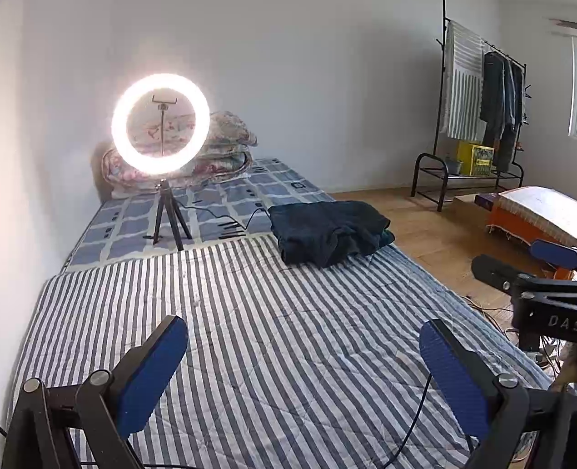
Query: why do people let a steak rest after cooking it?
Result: resting lets the juices settle back into the meat so fewer run out when you cut it.
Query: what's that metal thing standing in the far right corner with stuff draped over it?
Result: a black clothes rack
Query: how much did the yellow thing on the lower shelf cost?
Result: can't tell, a photo doesn't show what it cost.
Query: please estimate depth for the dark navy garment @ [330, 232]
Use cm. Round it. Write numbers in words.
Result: Seventy-one centimetres.
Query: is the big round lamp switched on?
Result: yes, it's glowing bright white.
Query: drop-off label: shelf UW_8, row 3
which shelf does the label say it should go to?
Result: shelf UW_8
